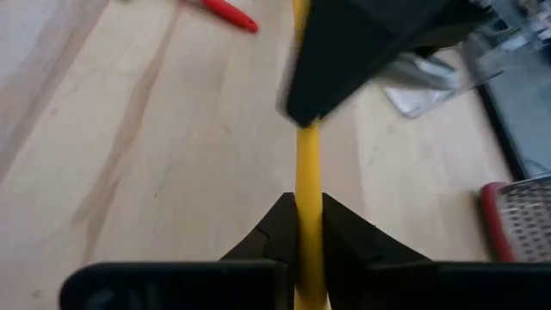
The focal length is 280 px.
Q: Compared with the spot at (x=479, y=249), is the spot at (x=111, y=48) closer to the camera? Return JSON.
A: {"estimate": true}
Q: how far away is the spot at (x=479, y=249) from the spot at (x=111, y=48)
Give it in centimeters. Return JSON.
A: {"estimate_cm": 39.5}
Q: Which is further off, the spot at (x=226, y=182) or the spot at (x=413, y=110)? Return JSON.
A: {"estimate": "spot at (x=413, y=110)"}
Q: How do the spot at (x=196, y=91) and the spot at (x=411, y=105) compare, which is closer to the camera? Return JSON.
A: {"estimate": "spot at (x=196, y=91)"}
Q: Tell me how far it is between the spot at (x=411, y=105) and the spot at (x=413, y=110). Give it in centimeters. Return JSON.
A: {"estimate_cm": 0.8}
